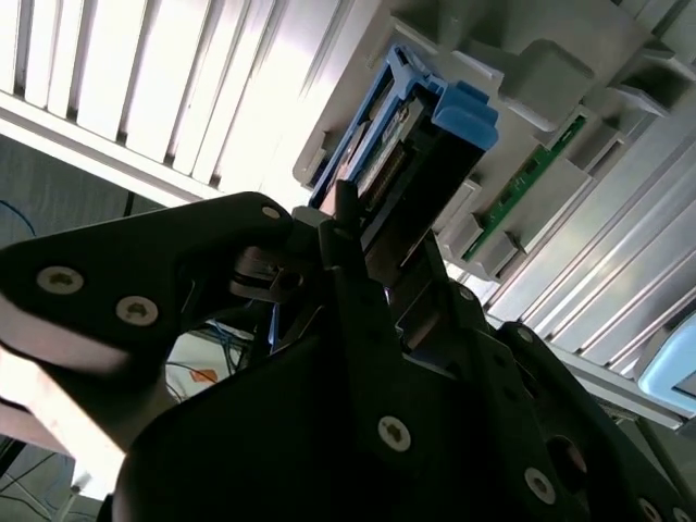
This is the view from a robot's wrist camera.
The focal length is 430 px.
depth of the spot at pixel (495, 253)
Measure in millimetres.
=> Approx. 366 millimetres.
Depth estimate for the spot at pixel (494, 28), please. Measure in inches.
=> Approx. 11.4 inches.
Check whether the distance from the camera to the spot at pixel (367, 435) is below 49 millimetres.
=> No.
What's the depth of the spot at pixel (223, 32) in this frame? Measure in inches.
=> Approx. 12.0 inches.
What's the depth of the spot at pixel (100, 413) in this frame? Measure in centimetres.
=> Approx. 6.6 centimetres.
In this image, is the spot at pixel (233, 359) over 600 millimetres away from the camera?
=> Yes.
